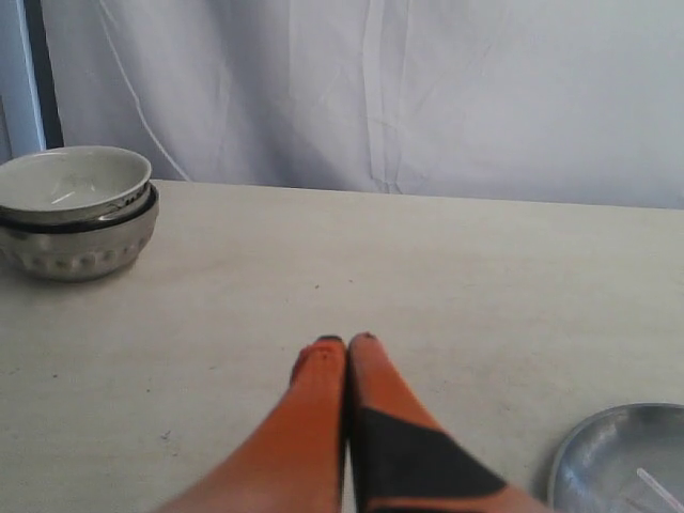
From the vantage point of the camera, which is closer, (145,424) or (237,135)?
(145,424)

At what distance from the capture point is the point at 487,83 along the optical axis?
709mm

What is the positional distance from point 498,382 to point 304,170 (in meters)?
0.432

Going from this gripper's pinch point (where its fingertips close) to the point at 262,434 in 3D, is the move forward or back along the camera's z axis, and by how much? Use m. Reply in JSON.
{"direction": "back", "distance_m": 0.043}

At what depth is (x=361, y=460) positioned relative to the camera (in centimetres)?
8.2

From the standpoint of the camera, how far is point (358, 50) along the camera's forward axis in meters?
0.667

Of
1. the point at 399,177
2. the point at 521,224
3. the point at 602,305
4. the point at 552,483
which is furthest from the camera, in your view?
the point at 399,177

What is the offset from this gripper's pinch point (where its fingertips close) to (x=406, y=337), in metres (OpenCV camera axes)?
(0.054, 0.056, 0.320)

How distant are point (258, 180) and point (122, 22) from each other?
256 mm

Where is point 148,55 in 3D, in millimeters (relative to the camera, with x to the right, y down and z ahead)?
(-239, -221, 660)

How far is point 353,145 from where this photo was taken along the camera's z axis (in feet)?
2.391

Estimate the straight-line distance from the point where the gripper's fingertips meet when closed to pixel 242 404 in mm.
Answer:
264

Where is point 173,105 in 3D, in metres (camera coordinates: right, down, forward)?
(-0.218, -0.167, 0.693)

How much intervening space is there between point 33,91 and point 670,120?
2.793 ft

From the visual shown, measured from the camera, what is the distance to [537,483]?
0.328 metres

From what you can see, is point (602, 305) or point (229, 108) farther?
point (229, 108)

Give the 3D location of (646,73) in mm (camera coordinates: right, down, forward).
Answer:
(413, -215, 717)

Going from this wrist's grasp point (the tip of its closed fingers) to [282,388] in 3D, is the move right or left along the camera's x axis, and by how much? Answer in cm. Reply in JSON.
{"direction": "left", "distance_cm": 4.3}

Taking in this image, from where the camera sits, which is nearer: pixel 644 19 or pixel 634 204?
pixel 644 19

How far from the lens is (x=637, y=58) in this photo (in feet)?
2.317

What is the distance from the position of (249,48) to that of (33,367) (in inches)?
17.60

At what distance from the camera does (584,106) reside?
0.732 metres

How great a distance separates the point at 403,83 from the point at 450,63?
6.6 centimetres

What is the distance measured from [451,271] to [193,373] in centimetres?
28.1

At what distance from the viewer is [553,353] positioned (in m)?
0.443

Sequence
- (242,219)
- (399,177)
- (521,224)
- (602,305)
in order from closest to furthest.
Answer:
(602,305) → (242,219) → (521,224) → (399,177)

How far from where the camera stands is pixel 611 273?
22.72 inches
